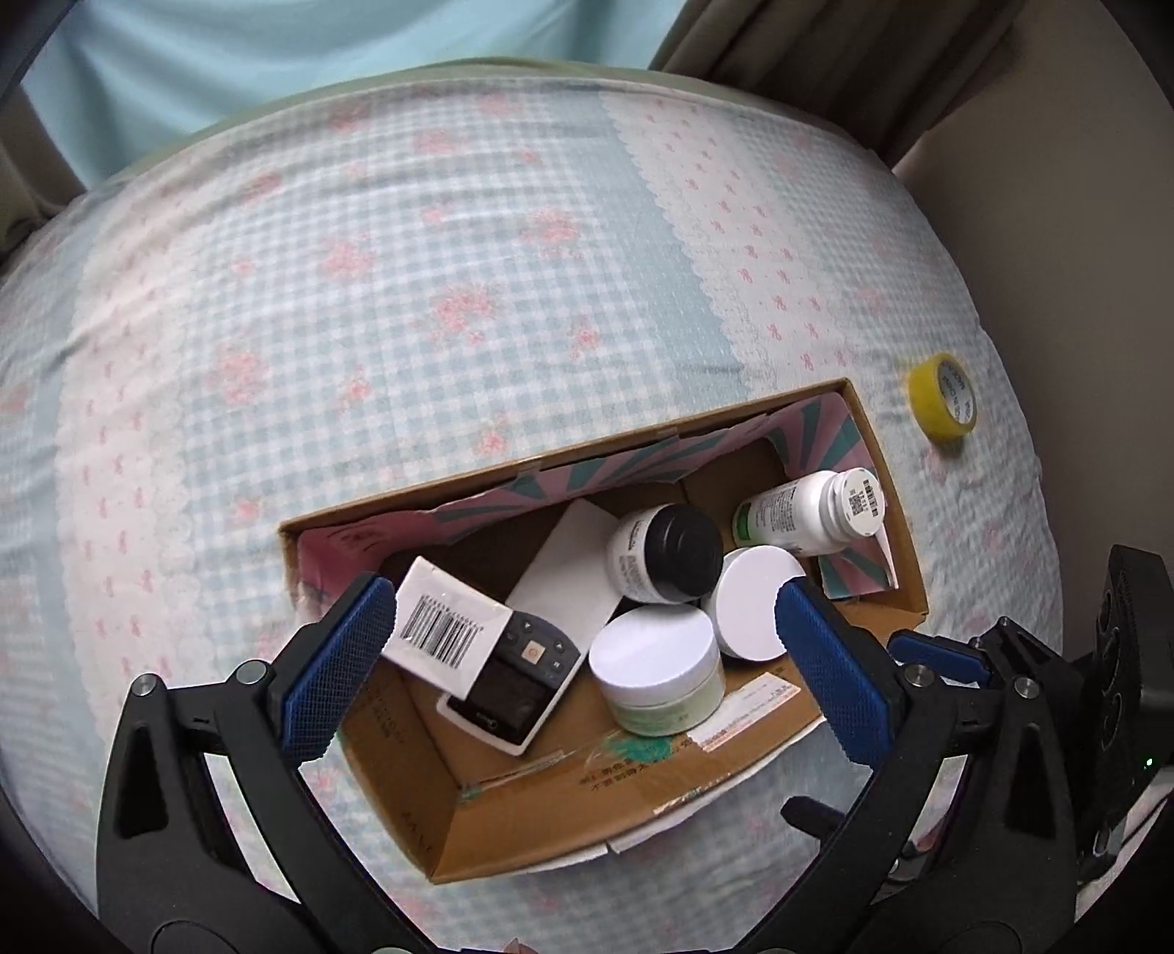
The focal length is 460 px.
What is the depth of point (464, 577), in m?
0.248
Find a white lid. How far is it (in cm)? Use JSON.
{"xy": [654, 654], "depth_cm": 21.3}
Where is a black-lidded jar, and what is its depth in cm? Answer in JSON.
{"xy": [662, 551], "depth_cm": 21.8}
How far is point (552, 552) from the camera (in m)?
0.254
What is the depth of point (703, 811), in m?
0.238
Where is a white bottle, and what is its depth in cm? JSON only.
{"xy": [821, 511], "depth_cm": 22.5}
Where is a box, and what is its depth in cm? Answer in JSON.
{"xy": [467, 809], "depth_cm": 18.0}
